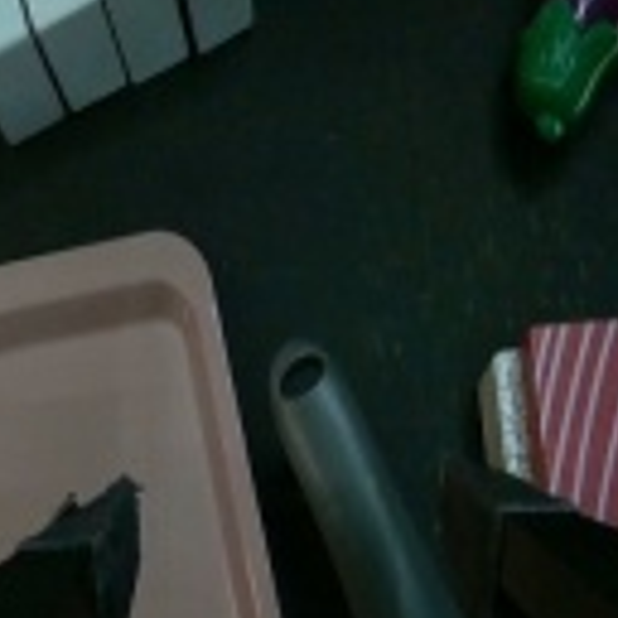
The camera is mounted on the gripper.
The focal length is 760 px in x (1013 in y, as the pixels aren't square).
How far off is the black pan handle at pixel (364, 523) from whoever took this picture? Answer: 19.1cm
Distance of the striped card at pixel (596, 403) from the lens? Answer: 20.4cm
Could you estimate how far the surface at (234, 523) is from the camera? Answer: 22.0cm
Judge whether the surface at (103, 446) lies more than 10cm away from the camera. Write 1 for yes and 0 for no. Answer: 1
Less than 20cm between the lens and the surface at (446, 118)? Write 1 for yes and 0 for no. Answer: 0
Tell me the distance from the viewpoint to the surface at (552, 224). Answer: 25.1cm
